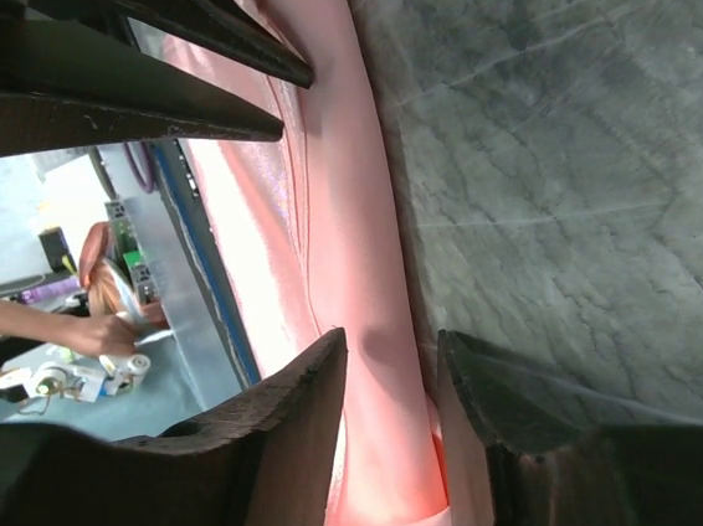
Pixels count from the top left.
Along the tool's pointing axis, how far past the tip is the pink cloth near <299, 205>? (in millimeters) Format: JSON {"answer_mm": 60}
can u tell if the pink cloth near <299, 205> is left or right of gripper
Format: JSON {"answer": "left"}
